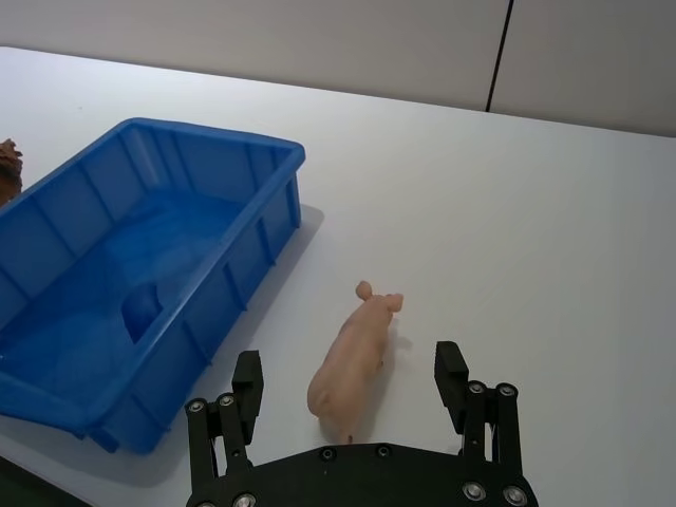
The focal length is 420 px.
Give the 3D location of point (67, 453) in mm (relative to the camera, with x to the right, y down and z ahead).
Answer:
(-160, 120, 247)

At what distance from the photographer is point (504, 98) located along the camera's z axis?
1.630 feet

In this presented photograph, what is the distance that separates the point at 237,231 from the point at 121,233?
0.165 meters

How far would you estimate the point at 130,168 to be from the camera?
1.260ft

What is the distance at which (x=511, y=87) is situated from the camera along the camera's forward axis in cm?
48.4

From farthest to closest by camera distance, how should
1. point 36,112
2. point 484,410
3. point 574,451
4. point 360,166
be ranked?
point 36,112
point 360,166
point 574,451
point 484,410

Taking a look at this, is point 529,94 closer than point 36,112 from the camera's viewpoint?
Yes

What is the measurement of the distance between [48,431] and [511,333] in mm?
309

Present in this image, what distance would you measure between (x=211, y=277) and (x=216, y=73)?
0.483 m

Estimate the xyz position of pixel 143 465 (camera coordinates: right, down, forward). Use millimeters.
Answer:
(-112, 123, 240)

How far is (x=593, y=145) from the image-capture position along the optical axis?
44.2 cm

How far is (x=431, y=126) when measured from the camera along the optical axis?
48.4cm

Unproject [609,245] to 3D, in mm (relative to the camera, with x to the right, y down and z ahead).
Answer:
(230, -7, 345)

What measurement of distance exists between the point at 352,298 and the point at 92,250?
0.230 metres

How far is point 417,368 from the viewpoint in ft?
0.904

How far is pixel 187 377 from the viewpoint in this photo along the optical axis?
0.852 feet

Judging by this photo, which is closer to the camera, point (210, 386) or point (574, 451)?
point (574, 451)

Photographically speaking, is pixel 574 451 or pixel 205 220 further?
pixel 205 220

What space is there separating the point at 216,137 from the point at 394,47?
0.912 ft

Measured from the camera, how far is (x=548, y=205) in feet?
1.253

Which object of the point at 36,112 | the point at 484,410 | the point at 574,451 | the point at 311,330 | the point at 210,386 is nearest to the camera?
the point at 484,410

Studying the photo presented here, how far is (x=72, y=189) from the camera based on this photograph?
334 mm

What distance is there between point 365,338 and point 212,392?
110 mm
